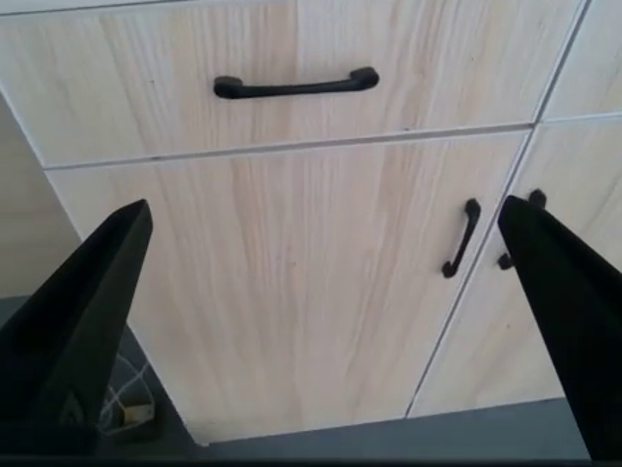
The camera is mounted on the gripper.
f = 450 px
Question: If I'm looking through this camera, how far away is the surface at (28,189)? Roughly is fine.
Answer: 102 cm

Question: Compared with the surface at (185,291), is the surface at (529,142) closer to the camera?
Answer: Yes

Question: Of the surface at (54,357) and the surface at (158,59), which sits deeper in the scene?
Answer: The surface at (158,59)

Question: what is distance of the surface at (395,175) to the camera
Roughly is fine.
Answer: 50 cm

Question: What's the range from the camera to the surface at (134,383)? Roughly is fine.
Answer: 109 cm

